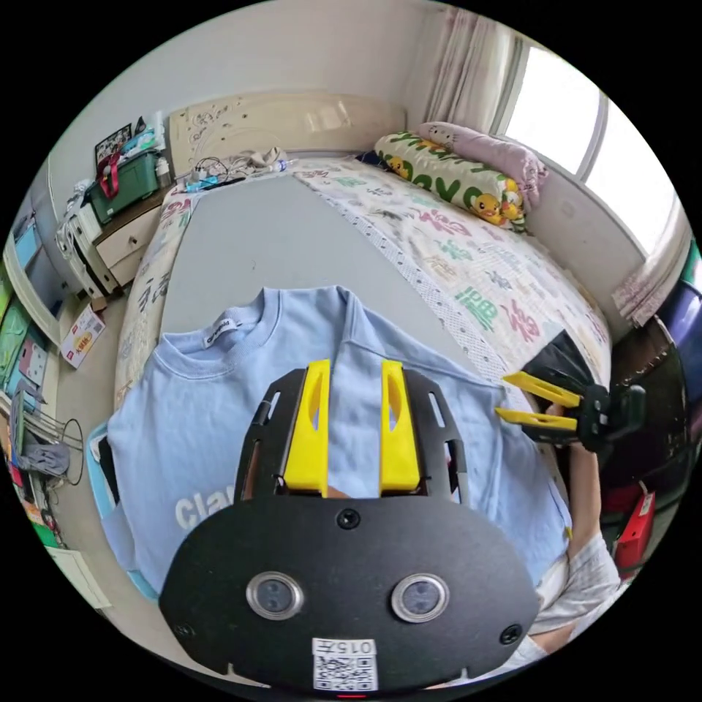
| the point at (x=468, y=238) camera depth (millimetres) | 768 |
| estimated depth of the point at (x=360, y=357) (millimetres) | 353 |
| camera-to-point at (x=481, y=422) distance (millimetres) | 316 |
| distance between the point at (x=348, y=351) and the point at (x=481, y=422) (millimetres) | 273 |
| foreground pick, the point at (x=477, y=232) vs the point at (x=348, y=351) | point at (x=348, y=351) |
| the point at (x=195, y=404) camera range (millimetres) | 278 |
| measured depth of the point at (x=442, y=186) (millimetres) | 1055 |
